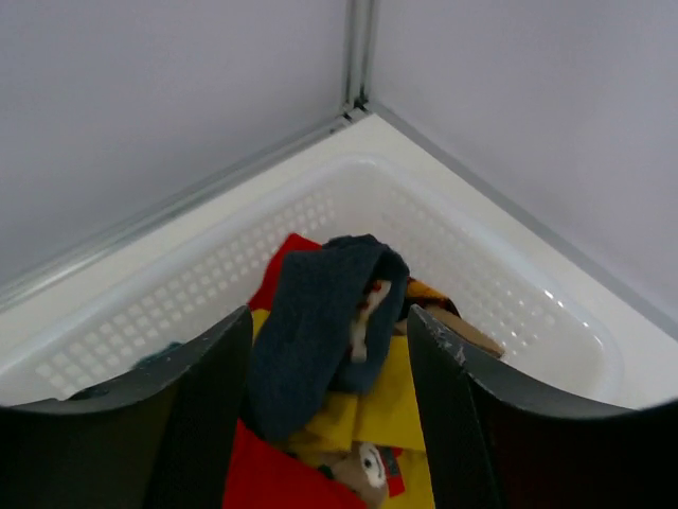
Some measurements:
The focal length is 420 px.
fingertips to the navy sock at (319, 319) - 12 cm
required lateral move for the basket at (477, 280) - right
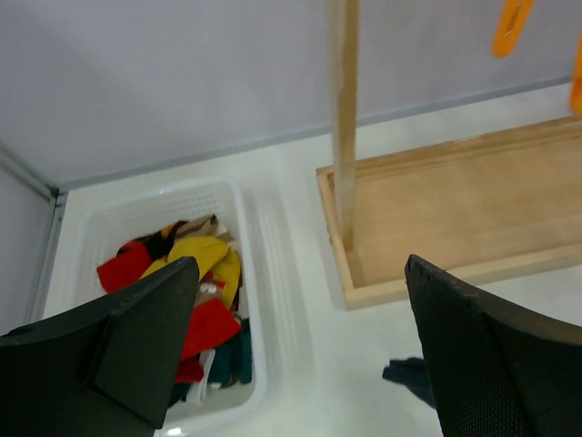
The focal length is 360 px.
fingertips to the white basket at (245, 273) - 33 cm
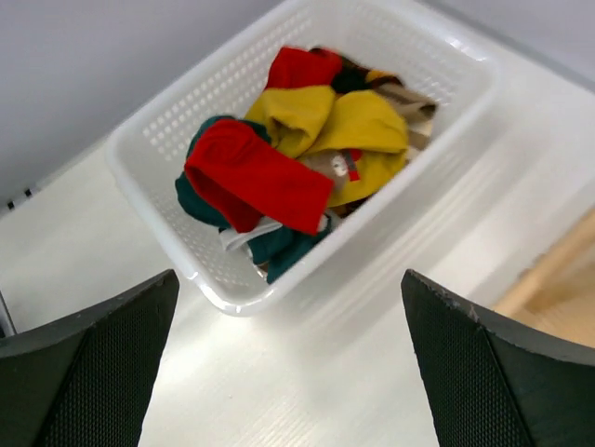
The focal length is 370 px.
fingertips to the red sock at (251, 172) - 19 cm
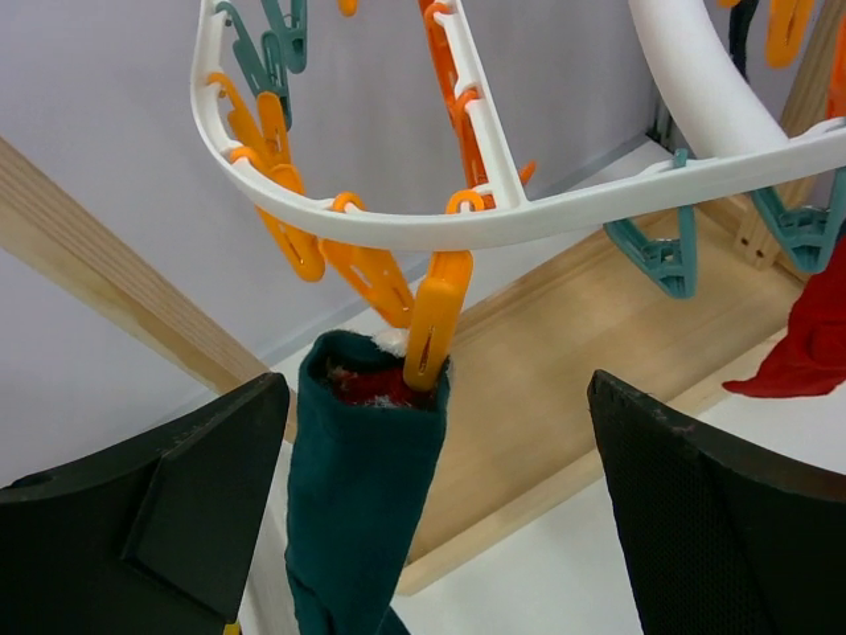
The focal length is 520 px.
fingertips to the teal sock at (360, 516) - 8 cm
